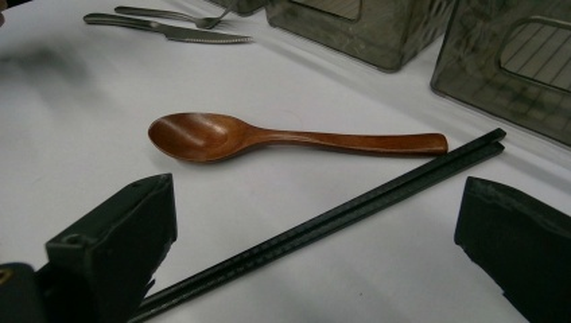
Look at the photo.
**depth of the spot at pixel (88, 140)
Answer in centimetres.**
21.8 centimetres

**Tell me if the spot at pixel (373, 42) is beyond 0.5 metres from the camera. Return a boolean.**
false

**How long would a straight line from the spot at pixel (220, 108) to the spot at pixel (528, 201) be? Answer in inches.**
7.6 inches

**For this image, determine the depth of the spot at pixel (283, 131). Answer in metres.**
0.183 metres

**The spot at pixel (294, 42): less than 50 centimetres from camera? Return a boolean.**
true

